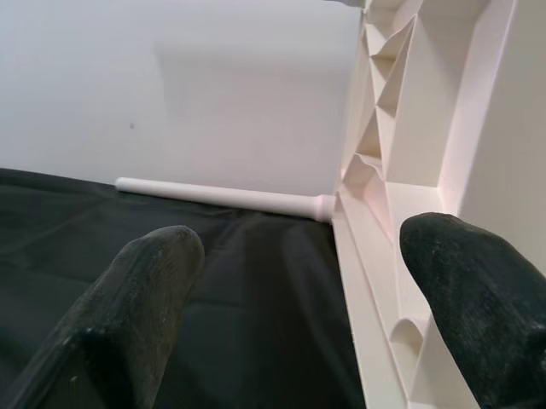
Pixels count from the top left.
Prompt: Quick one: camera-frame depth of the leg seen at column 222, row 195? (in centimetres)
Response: 62.1

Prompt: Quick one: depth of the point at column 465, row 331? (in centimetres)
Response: 7.0

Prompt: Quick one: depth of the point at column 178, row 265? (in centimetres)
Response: 8.4

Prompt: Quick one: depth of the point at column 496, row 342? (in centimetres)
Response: 6.2

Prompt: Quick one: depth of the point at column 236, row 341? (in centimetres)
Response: 26.0

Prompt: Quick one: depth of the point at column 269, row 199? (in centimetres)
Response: 60.9

